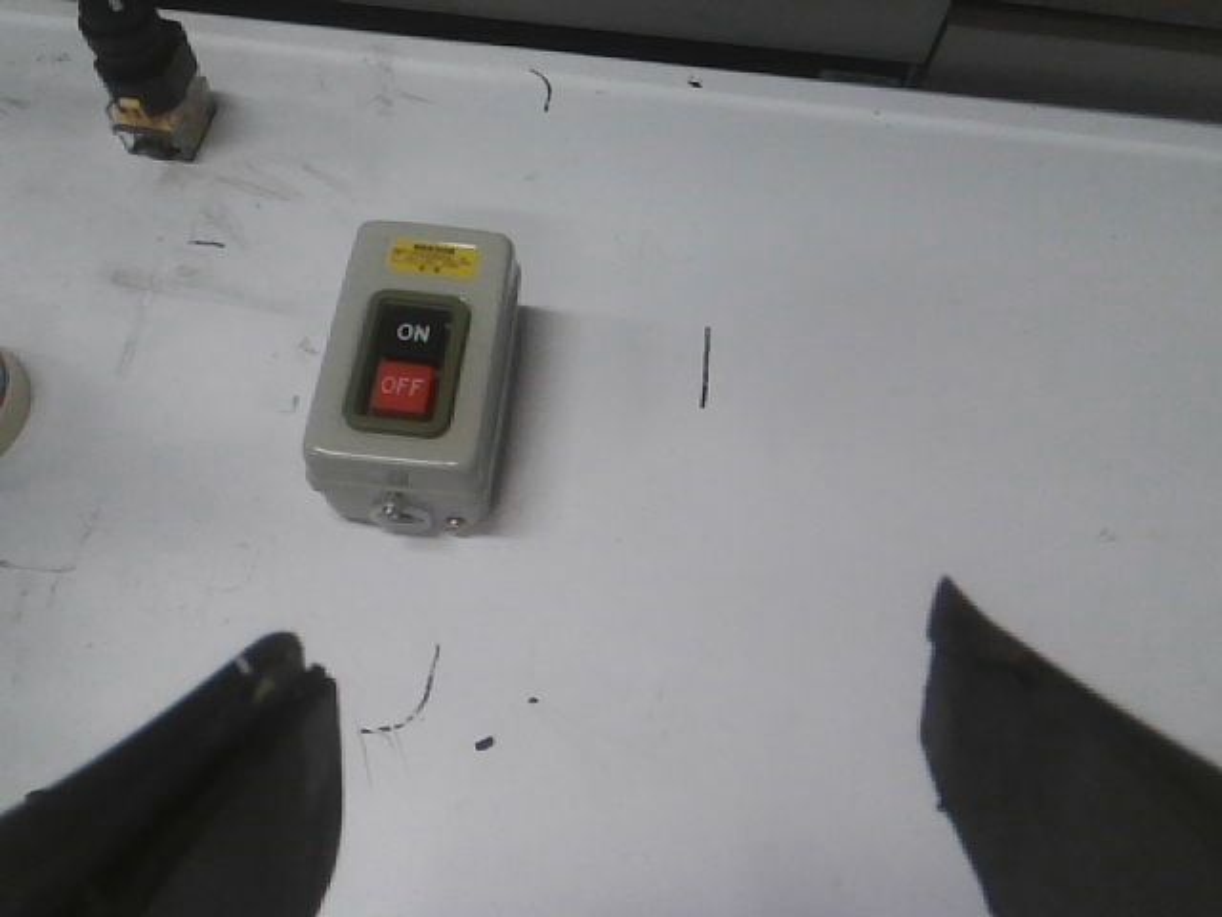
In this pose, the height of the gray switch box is 5.4 cm.
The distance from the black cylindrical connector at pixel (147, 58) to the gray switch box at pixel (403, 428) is 19.6 cm.
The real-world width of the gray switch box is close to 6.0 cm.
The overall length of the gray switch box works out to 10.5 cm.
